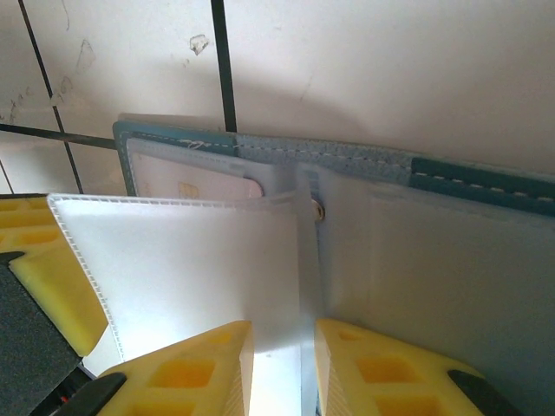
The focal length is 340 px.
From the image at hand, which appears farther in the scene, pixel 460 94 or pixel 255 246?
pixel 255 246

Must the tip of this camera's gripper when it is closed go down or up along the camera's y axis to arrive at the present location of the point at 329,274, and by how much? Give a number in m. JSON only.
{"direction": "up", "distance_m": 0.019}

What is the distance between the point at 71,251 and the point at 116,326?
3.0 centimetres

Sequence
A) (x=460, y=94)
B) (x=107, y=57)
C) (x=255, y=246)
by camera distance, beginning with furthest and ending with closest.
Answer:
(x=107, y=57)
(x=255, y=246)
(x=460, y=94)

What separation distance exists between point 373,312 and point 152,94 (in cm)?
8.8

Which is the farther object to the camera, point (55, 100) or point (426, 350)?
point (55, 100)

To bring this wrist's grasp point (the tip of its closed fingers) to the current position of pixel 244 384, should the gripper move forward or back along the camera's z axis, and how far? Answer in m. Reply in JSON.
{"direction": "back", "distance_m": 0.017}

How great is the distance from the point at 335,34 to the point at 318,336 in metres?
0.069

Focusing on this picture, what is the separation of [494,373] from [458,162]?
0.147 feet

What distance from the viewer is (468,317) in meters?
0.069

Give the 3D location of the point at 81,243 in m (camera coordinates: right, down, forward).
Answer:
(-0.054, 0.009, 0.094)

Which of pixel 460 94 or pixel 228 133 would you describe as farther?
pixel 228 133

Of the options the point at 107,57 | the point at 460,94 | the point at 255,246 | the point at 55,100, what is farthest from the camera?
the point at 55,100

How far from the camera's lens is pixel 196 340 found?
3.05 inches

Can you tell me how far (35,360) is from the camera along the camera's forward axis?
3.55 inches

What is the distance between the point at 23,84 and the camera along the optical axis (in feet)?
0.498

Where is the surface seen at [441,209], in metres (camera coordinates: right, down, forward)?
(0.031, 0.000, 0.065)

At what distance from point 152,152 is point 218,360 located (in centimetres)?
6.8

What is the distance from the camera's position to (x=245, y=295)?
94 millimetres

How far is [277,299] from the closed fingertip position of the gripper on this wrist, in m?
0.011

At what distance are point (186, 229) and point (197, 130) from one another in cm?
2.9

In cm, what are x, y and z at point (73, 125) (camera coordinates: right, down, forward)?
(-8.4, -3.5, 13.9)

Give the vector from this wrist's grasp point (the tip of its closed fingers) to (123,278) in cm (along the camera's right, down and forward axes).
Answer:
(-4.6, -1.5, 0.5)

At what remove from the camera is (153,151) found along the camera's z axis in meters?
0.107

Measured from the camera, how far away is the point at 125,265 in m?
0.096

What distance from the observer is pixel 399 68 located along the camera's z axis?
6.1cm

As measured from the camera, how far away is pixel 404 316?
0.078 m
